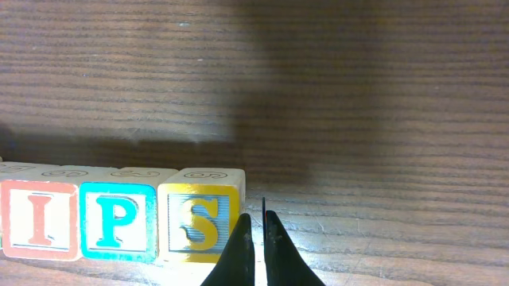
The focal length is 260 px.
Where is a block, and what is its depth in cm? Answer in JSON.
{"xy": [200, 195], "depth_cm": 9.1}
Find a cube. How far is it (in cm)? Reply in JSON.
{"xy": [40, 191], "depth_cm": 9.5}
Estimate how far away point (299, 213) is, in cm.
12.2
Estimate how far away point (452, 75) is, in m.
0.113
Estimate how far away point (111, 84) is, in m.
0.120
